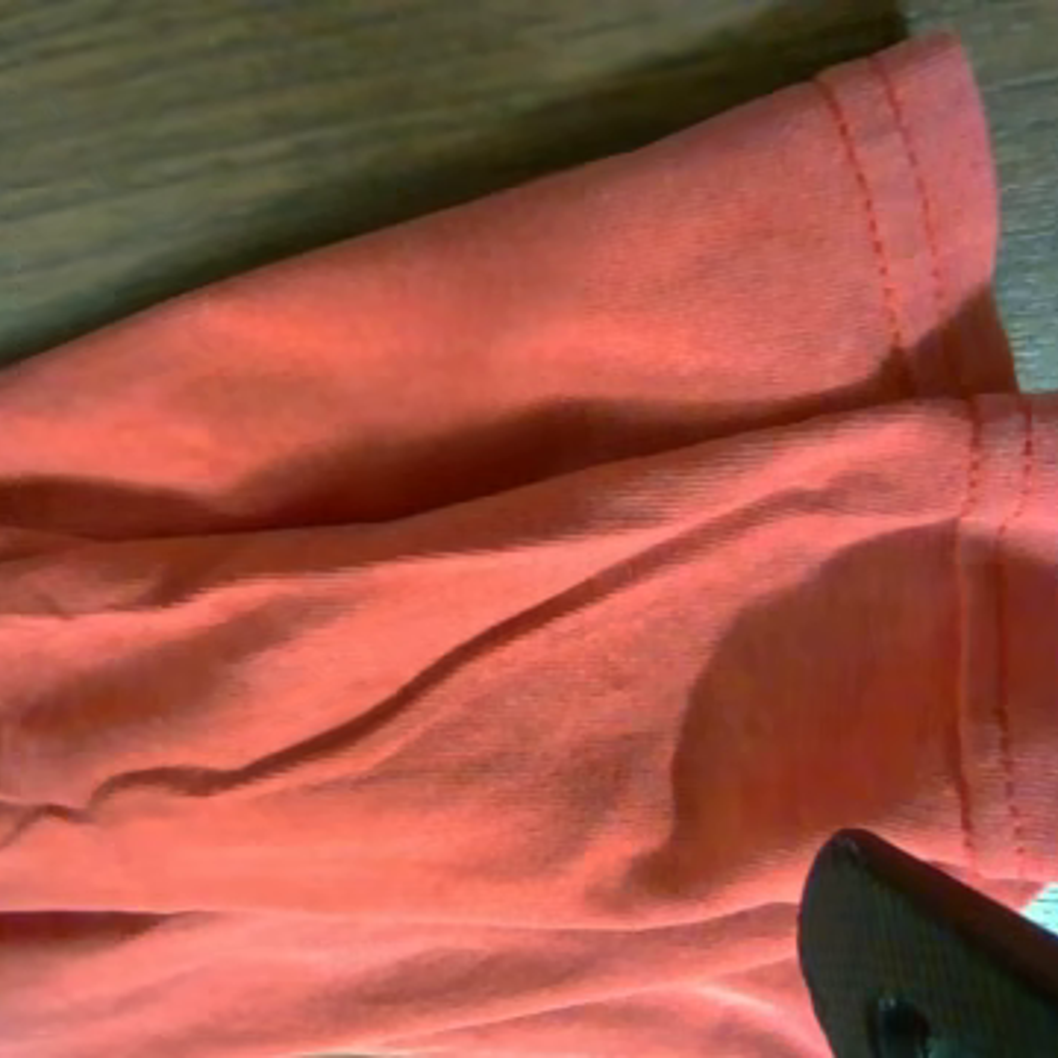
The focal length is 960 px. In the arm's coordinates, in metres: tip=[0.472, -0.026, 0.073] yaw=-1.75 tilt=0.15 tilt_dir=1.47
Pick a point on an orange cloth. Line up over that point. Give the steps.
Orange cloth: at (407, 606)
Spot straight below the gripper: (444, 602)
Gap right in the picture ≈ -0.006 m
Gap up in the picture ≈ -0.001 m
Picture right, in the arm's axes = (cos(yaw), sin(yaw)) = (cos(-1.75), sin(-1.75)) = (-0.178, -0.984)
Picture up, in the arm's axes = (-sin(yaw), cos(yaw)) = (0.984, -0.178)
Move = gap right × picture right + gap up × picture up = -0.006 × (-0.178, -0.984) + (-0.001) × (0.984, -0.178) = (0.000, 0.006) m
Target = tip + move = (0.472, -0.026) + (0.000, 0.006) = (0.472, -0.020) m
Distance to move = √(0.000² + 0.006²) = 0.006 m
Lined up to begin with (within 0.02 m)? 0.006 < 0.02, so yes
